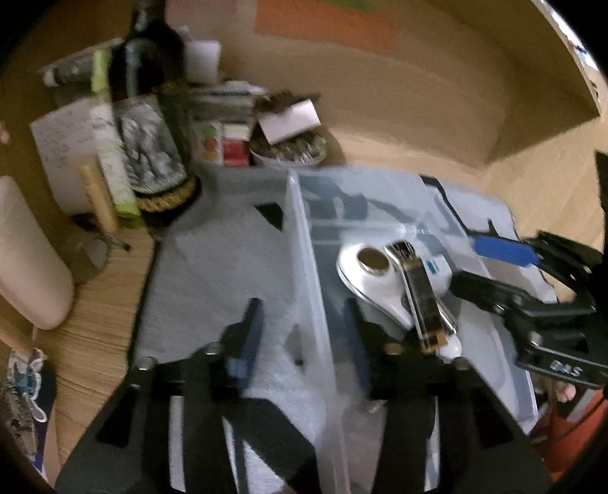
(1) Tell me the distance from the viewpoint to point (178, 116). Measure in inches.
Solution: 5.8 in
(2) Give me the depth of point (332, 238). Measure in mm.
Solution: 249 mm
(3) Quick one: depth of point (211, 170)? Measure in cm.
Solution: 24.8 cm
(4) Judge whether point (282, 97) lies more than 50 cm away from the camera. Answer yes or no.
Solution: no
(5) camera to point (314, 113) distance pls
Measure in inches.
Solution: 10.3 in
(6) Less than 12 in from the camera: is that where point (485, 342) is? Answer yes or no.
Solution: yes
